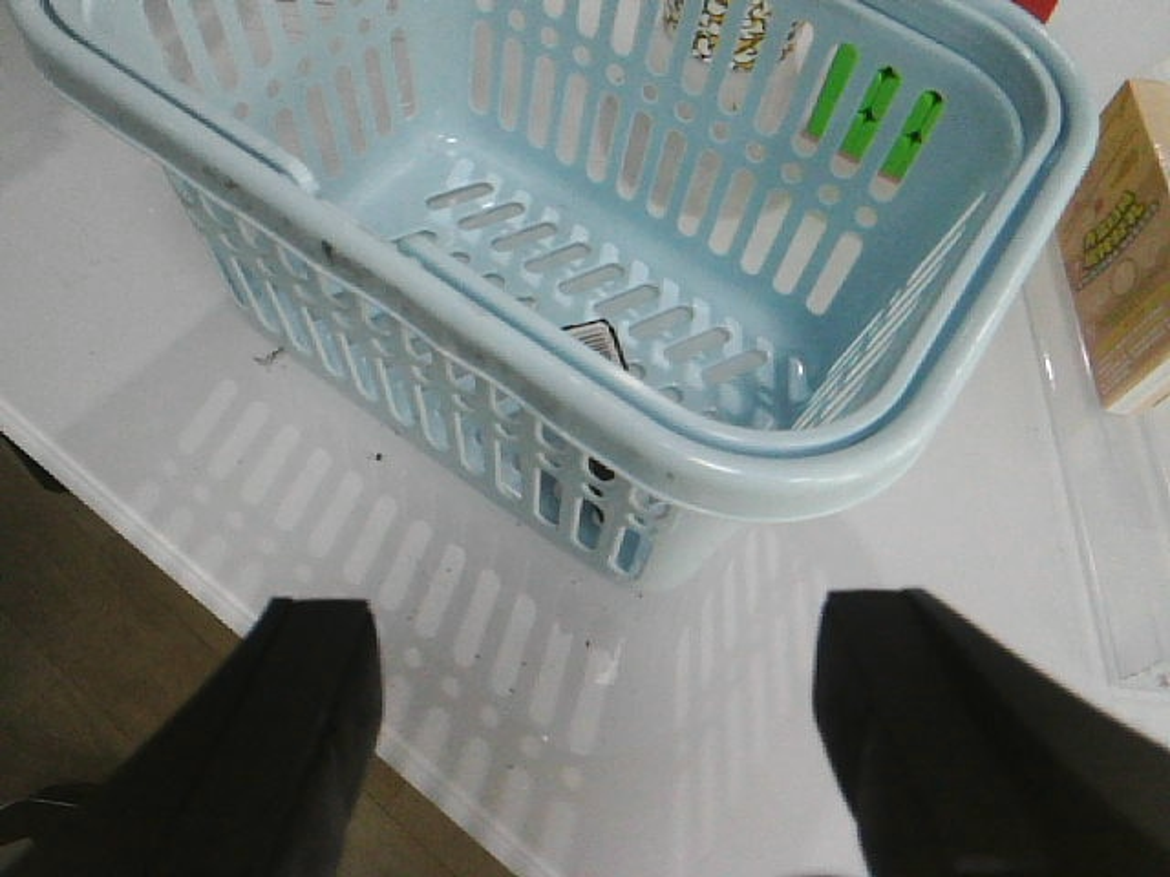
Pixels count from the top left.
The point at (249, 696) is 0.279 m above the table.
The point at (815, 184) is 0.096 m above the table.
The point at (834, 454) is 0.186 m above the table.
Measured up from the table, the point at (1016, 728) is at 0.296 m.
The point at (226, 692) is 0.278 m above the table.
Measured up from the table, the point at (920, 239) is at 0.109 m.
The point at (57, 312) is 0.000 m above the table.
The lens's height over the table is 0.374 m.
